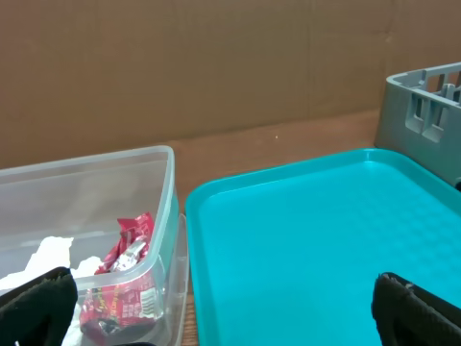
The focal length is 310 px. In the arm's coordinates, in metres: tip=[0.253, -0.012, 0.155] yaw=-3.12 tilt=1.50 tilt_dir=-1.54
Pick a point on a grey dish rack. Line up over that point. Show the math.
Grey dish rack: pixel (441, 126)
Where the gripper would land: below the image
Error right in the image ~ 0.242 m
Error up in the image ~ 0.274 m
Image right, in the arm's axes = (cos(yaw), sin(yaw)) = (cos(-3.12), sin(-3.12)) = (-1.000, -0.022)
Image up, in the arm's axes = (-sin(yaw), cos(yaw)) = (0.022, -1.000)
Move = error right * image right + error up * image up = 0.242 * (-1.000, -0.022) + 0.274 * (0.022, -1.000) = (-0.236, -0.279) m
New position = tip + move = (0.253, -0.012) + (-0.236, -0.279) = (0.017, -0.291) m
Length of the move = sqrt((-0.236)**2 + (-0.279)**2) = 0.365 m
Lined up before the move (within 0.02 m)? 0.365 >= 0.02, so no
